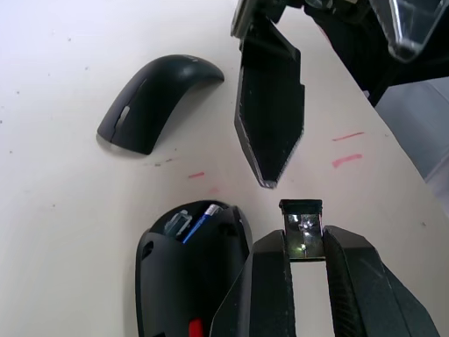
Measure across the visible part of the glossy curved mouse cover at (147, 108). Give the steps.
Actual size ≈ 9.7 cm
Edge pixels: (112, 143), (199, 57)
Size in pixels = √((199 - 112)² + (143 - 57)²) = 122 px
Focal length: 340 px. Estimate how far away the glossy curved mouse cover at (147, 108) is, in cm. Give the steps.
Depth = focal length × actual size / size in pixels = 340 × 9.7 / 122 = 27.0 cm
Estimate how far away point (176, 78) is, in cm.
25.6
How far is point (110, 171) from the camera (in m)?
0.24
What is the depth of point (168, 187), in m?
0.22
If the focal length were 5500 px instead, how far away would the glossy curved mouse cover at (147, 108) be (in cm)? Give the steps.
Depth = focal length × actual size / size in pixels = 5500 × 9.7 / 122 = 437.3 cm
